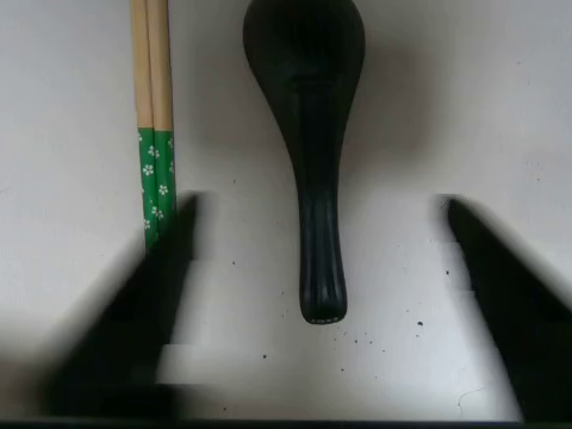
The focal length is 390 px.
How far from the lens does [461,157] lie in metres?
0.162

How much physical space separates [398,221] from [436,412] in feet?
0.345

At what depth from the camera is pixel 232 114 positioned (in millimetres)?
164

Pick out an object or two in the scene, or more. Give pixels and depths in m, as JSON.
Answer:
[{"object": "spoon", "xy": [316, 179], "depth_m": 0.145}]

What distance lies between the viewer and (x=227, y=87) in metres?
0.161

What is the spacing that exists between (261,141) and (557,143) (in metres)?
0.123

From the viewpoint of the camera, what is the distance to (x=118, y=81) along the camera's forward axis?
162mm

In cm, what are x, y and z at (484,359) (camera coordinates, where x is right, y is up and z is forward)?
(9.7, -7.1, 18.7)

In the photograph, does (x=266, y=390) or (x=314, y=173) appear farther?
(x=266, y=390)

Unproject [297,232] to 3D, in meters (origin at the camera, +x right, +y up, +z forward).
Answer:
(0.005, -0.008, 0.177)

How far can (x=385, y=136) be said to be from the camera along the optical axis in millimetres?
162

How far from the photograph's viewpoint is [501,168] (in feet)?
0.530

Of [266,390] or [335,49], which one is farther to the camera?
[266,390]

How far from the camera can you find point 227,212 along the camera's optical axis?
0.176 m

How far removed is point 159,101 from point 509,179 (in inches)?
5.88

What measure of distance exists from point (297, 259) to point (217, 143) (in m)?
0.063

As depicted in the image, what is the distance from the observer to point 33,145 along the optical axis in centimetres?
17.1

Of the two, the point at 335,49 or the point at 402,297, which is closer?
the point at 335,49
